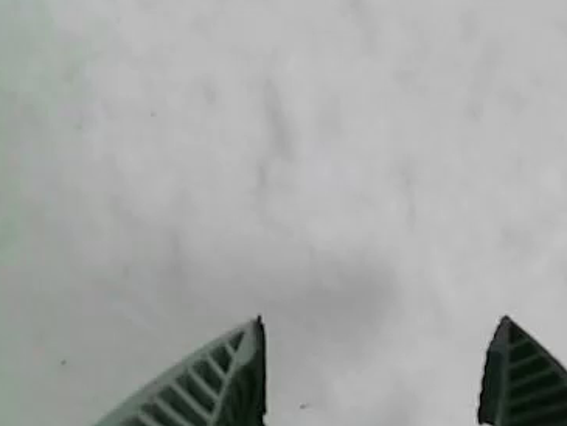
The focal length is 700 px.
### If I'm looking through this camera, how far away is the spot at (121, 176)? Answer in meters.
~0.160 meters

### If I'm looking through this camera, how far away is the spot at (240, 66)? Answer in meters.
~0.156 meters

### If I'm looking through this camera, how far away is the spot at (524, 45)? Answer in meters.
~0.145 meters

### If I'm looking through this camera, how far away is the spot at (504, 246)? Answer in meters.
~0.145 meters

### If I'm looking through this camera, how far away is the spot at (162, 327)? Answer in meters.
~0.158 meters

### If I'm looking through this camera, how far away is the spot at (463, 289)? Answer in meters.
~0.146 meters

